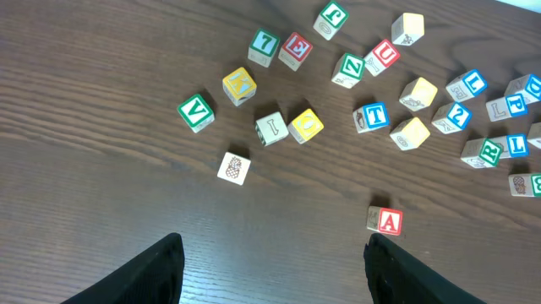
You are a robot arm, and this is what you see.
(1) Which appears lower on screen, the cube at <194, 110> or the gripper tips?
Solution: The gripper tips are lower in the image.
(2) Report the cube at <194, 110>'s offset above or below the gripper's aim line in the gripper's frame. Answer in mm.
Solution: Move the gripper 22 mm down.
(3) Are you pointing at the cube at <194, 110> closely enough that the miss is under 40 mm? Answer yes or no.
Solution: no
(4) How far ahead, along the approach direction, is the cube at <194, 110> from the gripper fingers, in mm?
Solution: 230 mm forward.
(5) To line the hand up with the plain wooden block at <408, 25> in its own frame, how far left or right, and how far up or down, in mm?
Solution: It's 184 mm right and 64 mm up.
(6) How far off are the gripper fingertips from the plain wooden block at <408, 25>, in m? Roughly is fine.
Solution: That's about 0.39 m.
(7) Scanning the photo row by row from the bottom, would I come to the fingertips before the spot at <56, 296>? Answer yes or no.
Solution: No.
